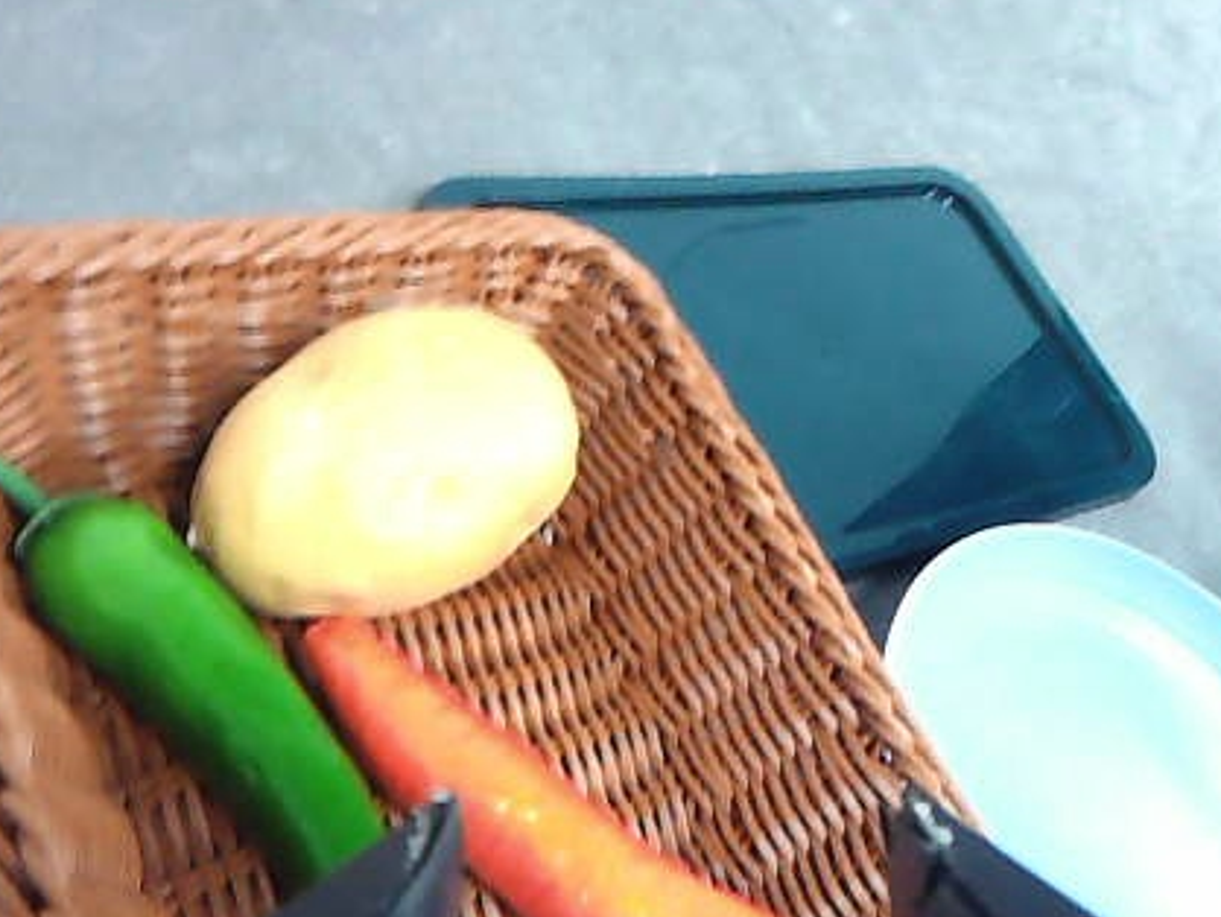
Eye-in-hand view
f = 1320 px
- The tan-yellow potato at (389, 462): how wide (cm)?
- 6.3 centimetres
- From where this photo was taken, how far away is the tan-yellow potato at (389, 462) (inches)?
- 11.0 inches
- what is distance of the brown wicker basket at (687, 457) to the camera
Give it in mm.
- 342 millimetres
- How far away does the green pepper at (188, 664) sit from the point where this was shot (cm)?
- 26.5 centimetres
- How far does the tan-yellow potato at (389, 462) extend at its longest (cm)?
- 8.9 centimetres
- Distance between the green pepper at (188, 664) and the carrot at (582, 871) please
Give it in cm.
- 9.0 centimetres
